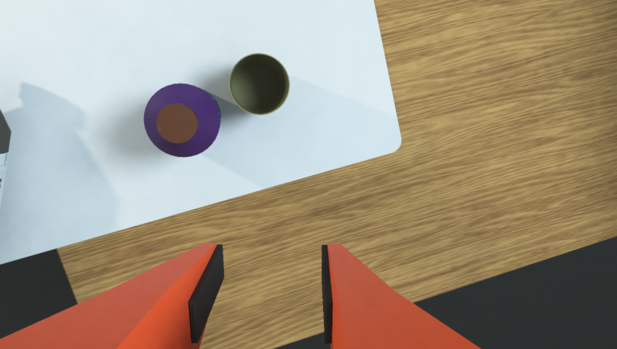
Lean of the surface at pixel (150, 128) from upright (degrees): 33°
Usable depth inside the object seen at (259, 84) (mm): 70 millimeters
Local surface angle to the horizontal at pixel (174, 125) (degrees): 0°
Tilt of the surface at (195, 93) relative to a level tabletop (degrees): 57°
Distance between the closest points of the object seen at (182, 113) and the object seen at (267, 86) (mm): 16 millimeters
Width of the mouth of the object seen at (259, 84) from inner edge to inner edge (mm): 55 millimeters
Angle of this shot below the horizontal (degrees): 75°
